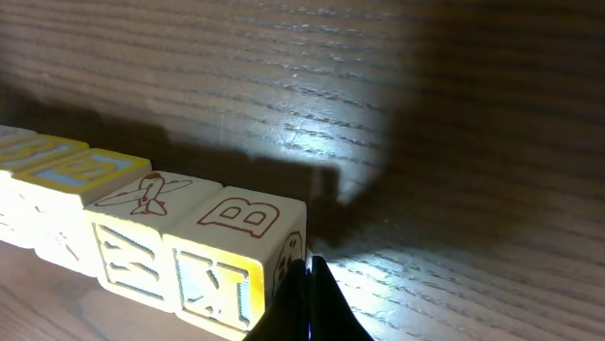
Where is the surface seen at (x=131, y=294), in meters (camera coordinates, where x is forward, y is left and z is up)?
(0.099, 0.055, -0.039)

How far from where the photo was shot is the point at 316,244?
0.103m

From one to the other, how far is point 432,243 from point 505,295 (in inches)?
0.96

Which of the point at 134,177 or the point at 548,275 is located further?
the point at 134,177

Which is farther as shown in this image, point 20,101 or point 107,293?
point 107,293

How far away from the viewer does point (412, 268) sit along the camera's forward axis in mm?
94

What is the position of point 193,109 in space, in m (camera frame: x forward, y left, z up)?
(0.100, 0.035, 0.019)

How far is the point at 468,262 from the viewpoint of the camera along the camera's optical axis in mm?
87

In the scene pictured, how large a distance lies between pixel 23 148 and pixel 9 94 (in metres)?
0.031

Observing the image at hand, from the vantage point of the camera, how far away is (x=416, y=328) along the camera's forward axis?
3.99 inches

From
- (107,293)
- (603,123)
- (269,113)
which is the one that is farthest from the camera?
(107,293)

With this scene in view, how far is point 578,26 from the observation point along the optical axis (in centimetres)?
6.1

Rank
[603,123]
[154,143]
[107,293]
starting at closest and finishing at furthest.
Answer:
[603,123] → [154,143] → [107,293]

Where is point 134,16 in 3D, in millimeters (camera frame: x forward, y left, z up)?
(95, 52, 47)

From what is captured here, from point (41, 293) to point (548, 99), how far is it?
258 millimetres

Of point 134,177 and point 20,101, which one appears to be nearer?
point 134,177

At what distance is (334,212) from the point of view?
0.315 ft

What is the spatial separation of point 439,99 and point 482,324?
0.068 meters

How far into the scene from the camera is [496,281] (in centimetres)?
8.6

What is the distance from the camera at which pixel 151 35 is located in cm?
9.5

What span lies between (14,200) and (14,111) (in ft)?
0.167

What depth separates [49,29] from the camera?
0.356 feet
